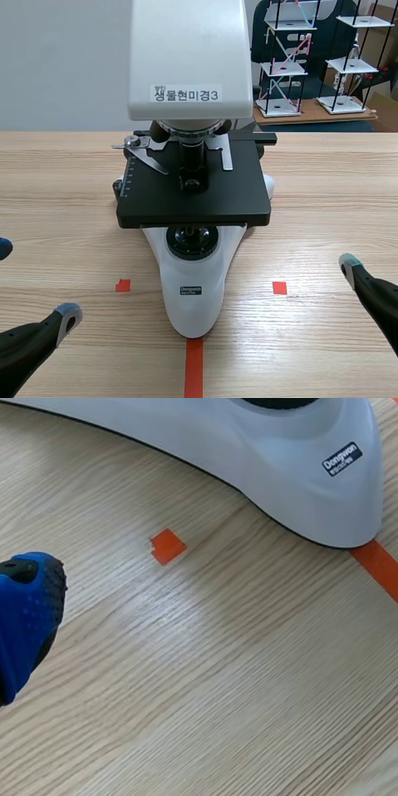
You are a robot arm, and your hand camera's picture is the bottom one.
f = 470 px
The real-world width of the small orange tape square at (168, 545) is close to 2 centimetres.
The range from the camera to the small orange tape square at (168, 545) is 29 centimetres.
